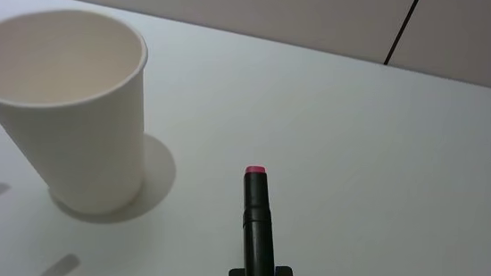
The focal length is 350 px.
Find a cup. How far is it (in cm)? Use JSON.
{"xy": [55, 75], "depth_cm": 21.4}
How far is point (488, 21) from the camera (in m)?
0.366
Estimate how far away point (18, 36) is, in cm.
19.0
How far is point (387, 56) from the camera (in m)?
0.425
